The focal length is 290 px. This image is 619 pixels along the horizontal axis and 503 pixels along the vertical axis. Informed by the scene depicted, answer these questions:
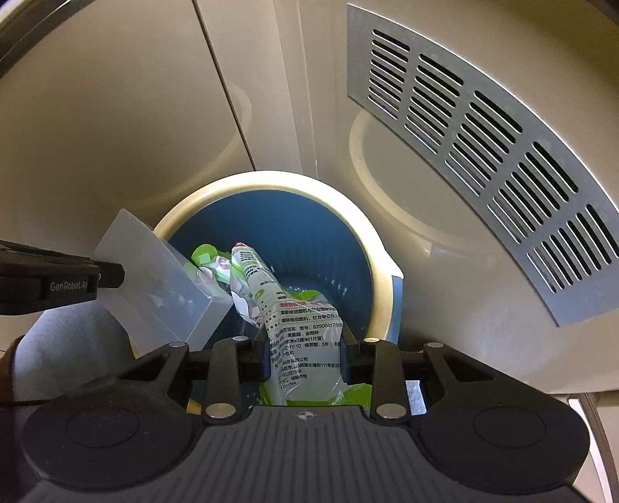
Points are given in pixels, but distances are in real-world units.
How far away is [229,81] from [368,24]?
0.151m

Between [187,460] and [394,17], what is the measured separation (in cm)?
17.3

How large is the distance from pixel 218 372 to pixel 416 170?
0.161 meters

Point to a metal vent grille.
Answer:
(503,163)

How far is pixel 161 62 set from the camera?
0.167 meters

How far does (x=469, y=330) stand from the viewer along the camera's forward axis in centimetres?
21.2

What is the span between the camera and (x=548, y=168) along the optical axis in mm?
86

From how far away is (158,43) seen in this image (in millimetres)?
151

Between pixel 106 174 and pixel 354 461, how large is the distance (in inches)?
11.03

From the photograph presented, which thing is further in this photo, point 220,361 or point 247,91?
point 247,91

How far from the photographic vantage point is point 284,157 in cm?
34.1

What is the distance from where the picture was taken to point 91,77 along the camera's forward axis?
0.450ft

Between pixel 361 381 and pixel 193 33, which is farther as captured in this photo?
pixel 193 33

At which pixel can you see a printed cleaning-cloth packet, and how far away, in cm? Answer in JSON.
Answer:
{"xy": [294, 317], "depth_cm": 12.3}

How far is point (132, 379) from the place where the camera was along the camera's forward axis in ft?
0.222

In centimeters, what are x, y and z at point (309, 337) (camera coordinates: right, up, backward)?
(0.1, -3.2, -11.6)

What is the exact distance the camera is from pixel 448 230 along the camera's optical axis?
0.578 feet

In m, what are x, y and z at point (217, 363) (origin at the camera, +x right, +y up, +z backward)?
(-0.027, -0.032, -0.080)
